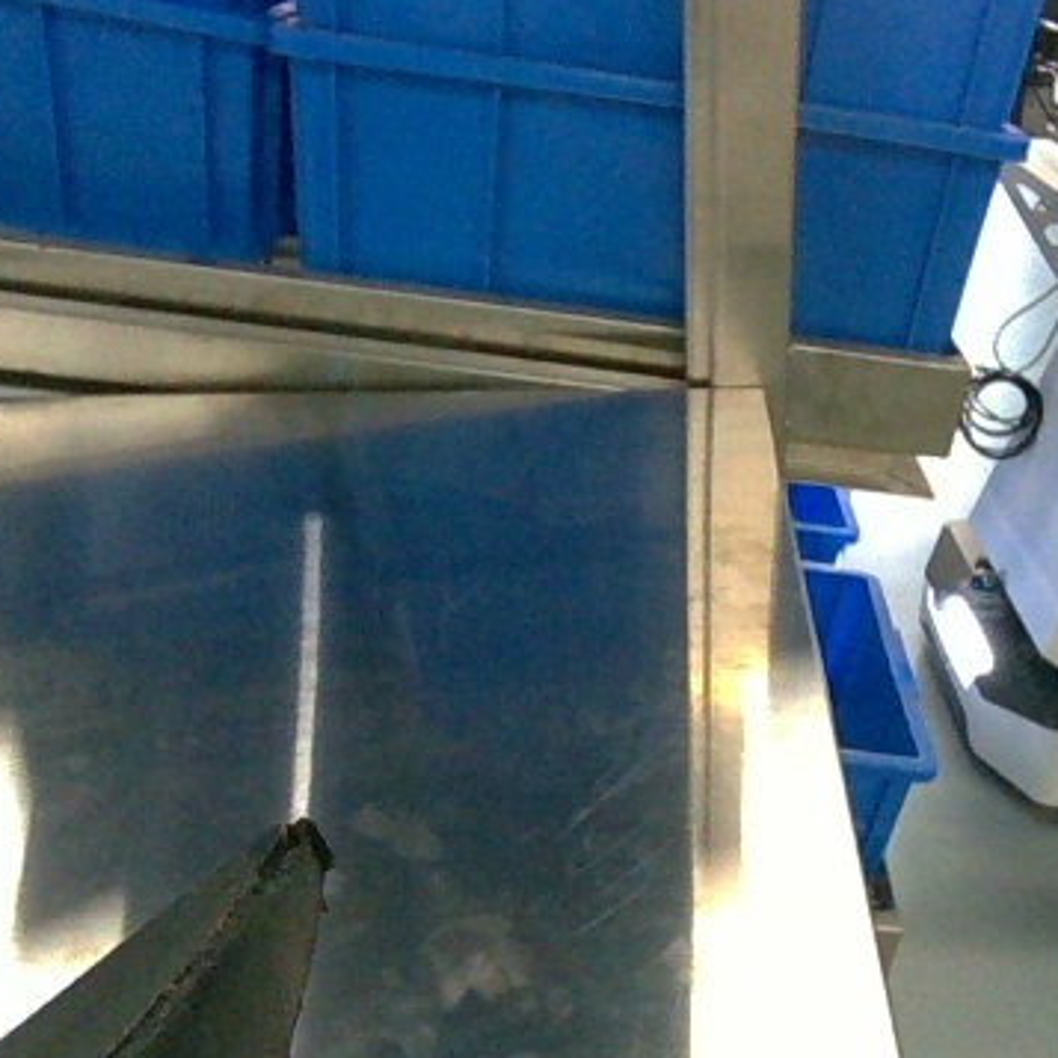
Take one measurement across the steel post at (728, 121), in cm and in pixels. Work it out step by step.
True span ≈ 6.2 cm
Edge pixels: (689, 121), (798, 121)
Span in the image = 798 - 689 = 109 px
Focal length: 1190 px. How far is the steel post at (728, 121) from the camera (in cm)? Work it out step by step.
Depth = focal length * true span / span in the image = 1190 * 6.2 / 109 = 67.7 cm
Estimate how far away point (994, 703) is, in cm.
153.2
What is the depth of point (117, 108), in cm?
79.9
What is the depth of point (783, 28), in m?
0.65
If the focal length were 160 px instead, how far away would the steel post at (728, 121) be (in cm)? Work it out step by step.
Depth = focal length * true span / span in the image = 160 * 6.2 / 109 = 9.1 cm
